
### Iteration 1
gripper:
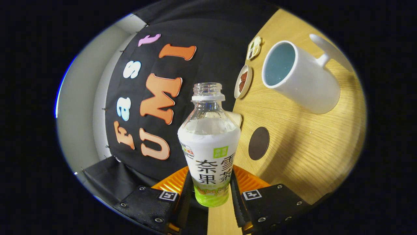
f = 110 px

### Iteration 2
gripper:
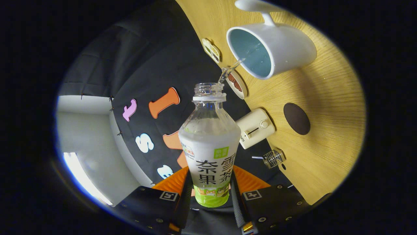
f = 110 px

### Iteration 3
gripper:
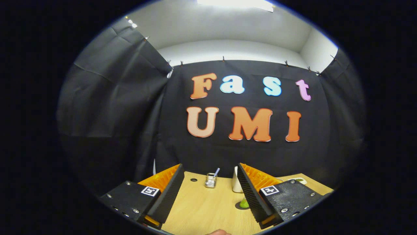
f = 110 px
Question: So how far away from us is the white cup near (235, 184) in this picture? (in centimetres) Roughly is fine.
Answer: 51

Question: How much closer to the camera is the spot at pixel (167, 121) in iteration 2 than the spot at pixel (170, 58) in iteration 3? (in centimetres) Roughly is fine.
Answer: 67

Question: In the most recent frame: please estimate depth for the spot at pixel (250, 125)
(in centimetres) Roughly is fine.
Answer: 81

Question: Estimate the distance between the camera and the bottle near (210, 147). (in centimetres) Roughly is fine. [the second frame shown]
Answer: 8

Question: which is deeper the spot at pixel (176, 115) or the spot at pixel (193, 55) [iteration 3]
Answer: spot at pixel (193, 55)

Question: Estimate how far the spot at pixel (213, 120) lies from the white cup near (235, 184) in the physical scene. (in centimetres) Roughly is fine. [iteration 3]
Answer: 59

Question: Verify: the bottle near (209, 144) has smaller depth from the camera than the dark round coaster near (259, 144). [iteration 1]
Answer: Yes

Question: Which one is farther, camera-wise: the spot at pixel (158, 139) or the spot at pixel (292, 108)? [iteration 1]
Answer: spot at pixel (158, 139)

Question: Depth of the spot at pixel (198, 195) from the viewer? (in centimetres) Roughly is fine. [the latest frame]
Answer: 48

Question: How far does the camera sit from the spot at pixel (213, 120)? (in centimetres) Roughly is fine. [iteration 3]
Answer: 89

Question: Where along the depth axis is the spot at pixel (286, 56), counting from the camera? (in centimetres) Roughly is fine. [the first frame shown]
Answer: 9

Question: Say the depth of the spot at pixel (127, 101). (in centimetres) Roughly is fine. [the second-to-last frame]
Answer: 85

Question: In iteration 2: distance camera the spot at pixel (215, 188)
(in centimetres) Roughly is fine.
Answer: 11

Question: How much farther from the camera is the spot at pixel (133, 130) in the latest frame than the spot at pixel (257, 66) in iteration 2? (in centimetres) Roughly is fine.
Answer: 60

